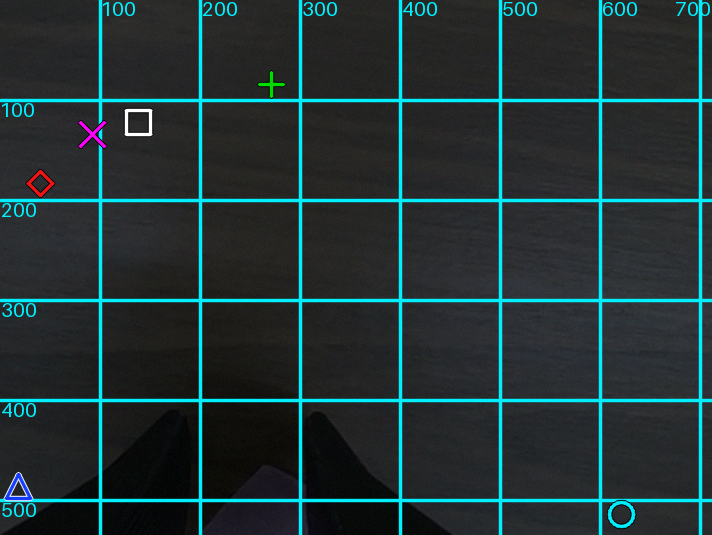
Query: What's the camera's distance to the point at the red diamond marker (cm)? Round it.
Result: 14 cm
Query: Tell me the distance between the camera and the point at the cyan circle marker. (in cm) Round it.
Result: 17 cm
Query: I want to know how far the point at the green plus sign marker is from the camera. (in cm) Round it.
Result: 15 cm
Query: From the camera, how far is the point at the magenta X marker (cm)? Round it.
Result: 14 cm
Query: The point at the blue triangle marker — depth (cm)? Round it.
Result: 14 cm
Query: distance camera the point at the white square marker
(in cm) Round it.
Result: 14 cm
